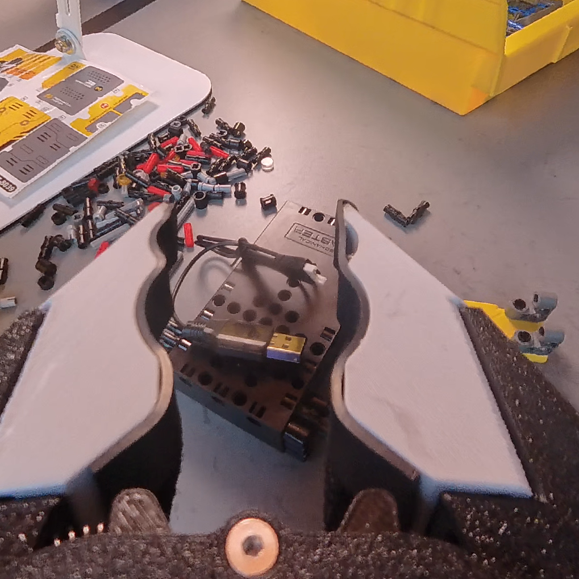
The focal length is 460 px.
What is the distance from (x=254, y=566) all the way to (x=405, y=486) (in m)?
0.03

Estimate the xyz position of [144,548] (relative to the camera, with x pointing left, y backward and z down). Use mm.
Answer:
(17, -53, 29)

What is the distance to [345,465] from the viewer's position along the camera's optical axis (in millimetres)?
78

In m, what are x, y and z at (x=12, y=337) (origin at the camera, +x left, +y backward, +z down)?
(0.052, -0.084, 0.009)

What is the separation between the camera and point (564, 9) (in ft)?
0.93

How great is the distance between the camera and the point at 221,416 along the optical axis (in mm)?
192

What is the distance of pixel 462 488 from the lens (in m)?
0.07

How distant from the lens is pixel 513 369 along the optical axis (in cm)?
8.4

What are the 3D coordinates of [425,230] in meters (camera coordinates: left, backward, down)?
(-0.073, -0.252, -0.033)

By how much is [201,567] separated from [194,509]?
137 millimetres

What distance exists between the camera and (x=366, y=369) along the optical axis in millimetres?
82

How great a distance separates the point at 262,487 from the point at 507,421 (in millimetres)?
127

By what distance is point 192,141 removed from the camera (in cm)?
29.6

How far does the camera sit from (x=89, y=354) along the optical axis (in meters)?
0.08

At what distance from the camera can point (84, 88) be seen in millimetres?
322
